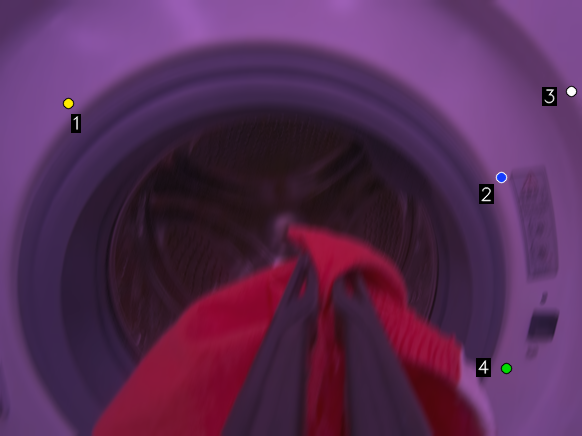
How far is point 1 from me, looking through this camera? 0.176m
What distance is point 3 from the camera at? 0.148m
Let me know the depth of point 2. 0.173m
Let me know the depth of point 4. 0.199m
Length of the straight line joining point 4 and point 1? 0.336m
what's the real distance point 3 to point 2 0.062m
